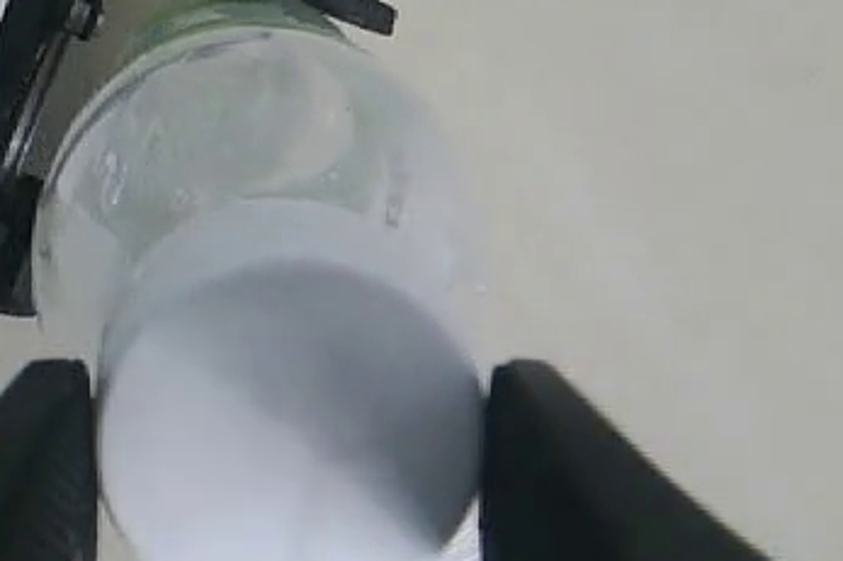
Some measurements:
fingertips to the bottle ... 0.2 in left, 1.0 in up, 0.1 in back
